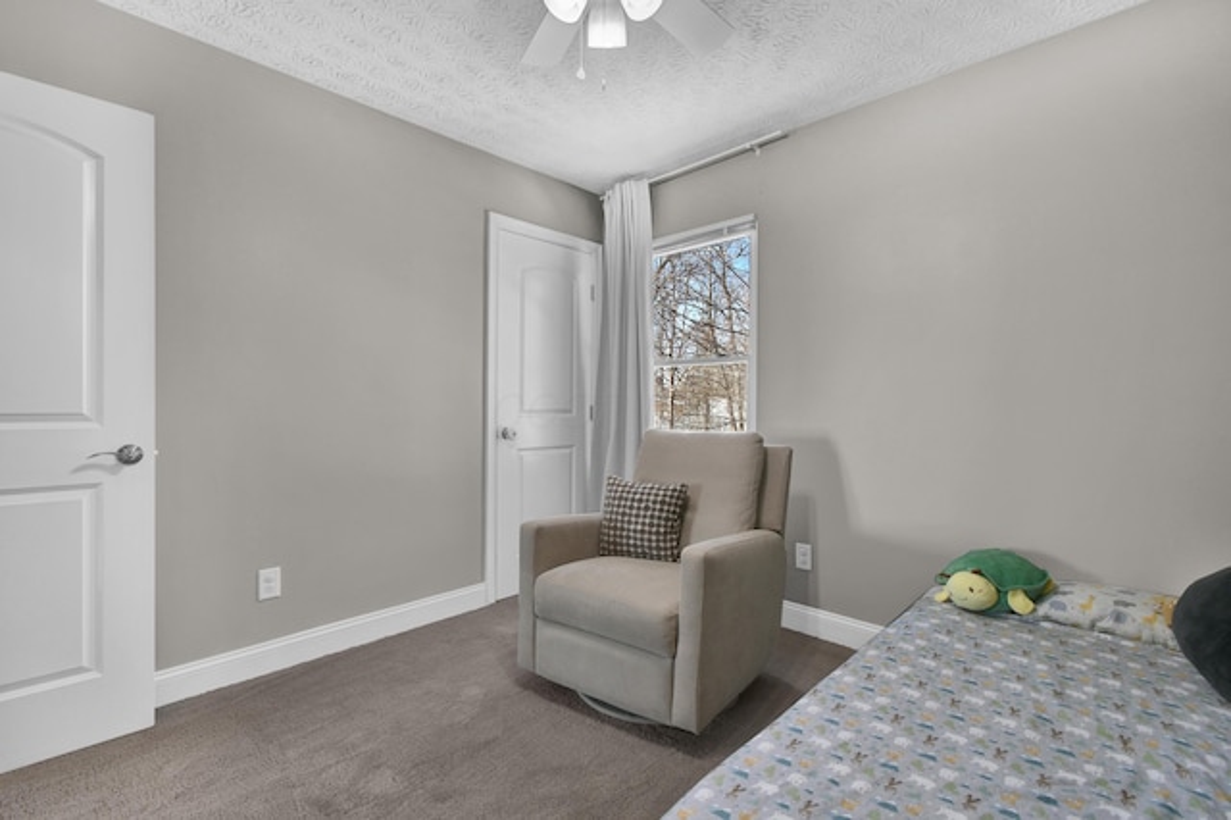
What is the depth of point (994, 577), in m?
1.847
